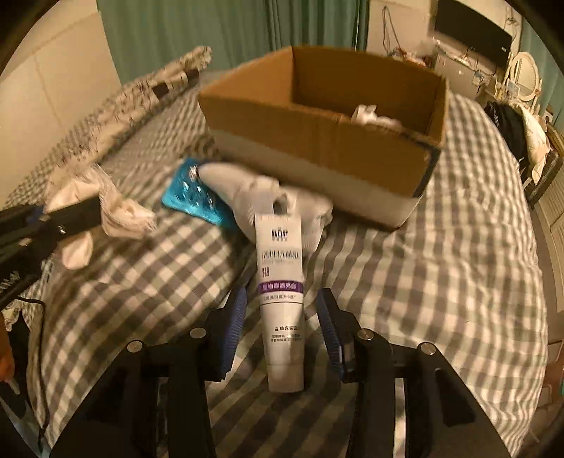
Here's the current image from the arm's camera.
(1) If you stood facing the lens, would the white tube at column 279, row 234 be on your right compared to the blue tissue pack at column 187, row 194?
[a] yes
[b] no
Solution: b
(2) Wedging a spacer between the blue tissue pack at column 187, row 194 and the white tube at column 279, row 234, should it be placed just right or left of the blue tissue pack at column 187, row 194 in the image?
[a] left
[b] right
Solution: b
